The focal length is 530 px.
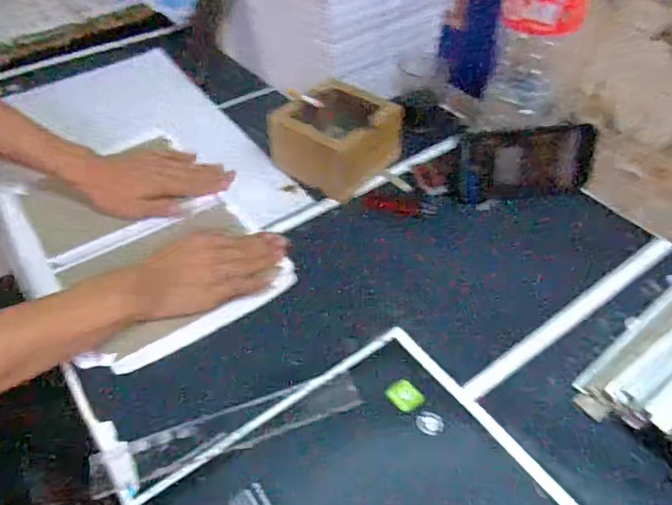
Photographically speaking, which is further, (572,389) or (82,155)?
(82,155)

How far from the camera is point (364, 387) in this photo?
482 millimetres

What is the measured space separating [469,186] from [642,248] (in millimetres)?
207

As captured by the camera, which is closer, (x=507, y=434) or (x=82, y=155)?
(x=507, y=434)

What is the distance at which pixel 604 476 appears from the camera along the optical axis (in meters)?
0.42

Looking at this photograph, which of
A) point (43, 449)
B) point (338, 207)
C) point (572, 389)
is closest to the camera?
point (43, 449)

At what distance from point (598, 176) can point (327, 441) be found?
49.4 cm

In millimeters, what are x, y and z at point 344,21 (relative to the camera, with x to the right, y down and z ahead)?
(11, -299, 689)

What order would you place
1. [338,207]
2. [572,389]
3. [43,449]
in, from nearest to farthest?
[43,449], [572,389], [338,207]

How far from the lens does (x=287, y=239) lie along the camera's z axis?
1.993 ft

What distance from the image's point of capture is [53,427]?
43.7 cm

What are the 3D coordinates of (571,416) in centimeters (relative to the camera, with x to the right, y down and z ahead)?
(20.5, 14.3, 46.3)

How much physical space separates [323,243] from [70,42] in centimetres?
63.5

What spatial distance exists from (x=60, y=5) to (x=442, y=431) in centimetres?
115.9

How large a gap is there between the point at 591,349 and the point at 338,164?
0.35 m

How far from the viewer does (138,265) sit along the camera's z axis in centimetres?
55.8

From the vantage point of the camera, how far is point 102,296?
0.52 m

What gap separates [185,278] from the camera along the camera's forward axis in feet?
1.84

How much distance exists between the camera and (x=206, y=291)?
556 mm

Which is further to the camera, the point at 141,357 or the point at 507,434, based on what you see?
the point at 141,357

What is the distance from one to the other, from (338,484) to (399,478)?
0.05 metres

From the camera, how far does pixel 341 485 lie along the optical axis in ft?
1.40

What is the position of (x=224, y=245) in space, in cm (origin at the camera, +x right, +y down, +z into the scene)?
(-12.5, -0.8, 59.6)
